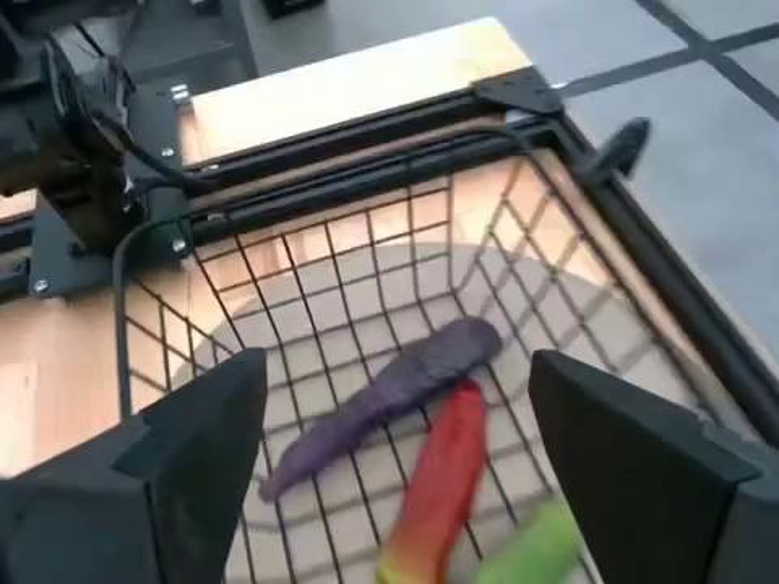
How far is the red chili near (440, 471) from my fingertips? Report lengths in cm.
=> 19.4
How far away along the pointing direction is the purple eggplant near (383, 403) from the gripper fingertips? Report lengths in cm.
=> 16.8
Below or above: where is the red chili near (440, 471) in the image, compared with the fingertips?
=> below
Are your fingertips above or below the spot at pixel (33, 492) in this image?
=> above
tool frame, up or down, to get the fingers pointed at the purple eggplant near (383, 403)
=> down
